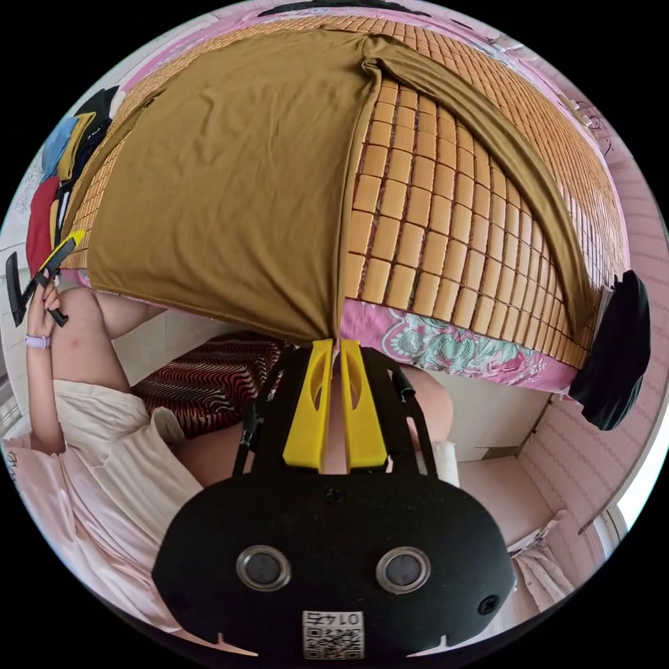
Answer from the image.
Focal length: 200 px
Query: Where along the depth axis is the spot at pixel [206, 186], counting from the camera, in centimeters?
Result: 15.0 centimeters.
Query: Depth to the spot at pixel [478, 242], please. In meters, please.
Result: 0.159 meters.
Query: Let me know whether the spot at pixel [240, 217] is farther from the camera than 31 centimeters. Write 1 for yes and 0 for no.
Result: 0
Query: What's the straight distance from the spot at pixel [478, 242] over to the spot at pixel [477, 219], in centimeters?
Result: 2.6 centimeters.
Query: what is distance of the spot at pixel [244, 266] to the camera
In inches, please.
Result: 6.9 inches.
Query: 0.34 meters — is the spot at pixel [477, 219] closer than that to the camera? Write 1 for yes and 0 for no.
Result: 1
